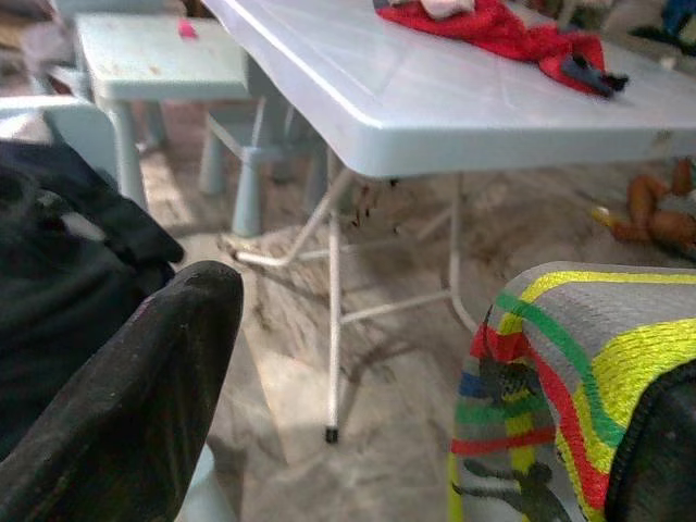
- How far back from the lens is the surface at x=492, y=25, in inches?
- 24.1in
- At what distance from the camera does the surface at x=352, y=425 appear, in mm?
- 977mm
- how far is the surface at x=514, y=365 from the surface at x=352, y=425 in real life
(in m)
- 0.940m
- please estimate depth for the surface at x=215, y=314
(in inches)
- 3.3in
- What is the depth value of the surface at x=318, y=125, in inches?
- 16.3in
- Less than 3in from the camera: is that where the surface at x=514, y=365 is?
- no
